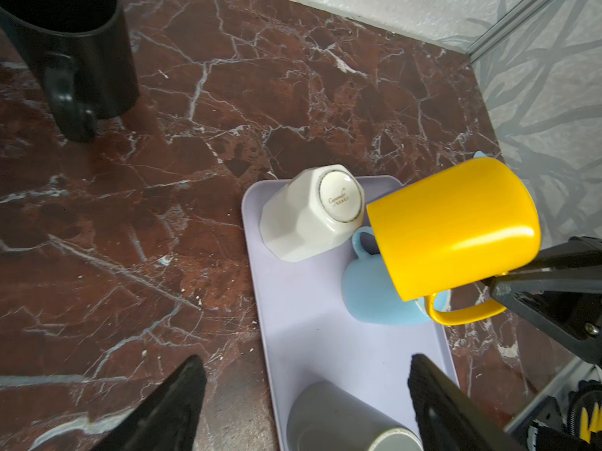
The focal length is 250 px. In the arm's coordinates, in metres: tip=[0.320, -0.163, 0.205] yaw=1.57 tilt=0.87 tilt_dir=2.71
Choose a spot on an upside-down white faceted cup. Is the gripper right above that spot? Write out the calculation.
Upside-down white faceted cup: at (311, 213)
Spot straight below the gripper: (220, 333)
Error right in the image ≈ 0.047 m
Error up in the image ≈ 0.092 m
Image right, in the arm's axes = (cos(yaw), sin(yaw)) = (cos(1.57), sin(1.57)) = (0.001, 1.000)
Image up, in the arm's axes = (-sin(yaw), cos(yaw)) = (-1.000, 0.001)
Move = error right × image right + error up × image up = 0.047 × (0.001, 1.000) + 0.092 × (-1.000, 0.001) = (-0.092, 0.047) m
Target = tip + move = (0.320, -0.163) + (-0.092, 0.047) = (0.228, -0.116) m
Length of the move = √((-0.092)² + 0.047²) = 0.103 m
Lined up (within 0.02 m)? 0.103 ≥ 0.02, so no
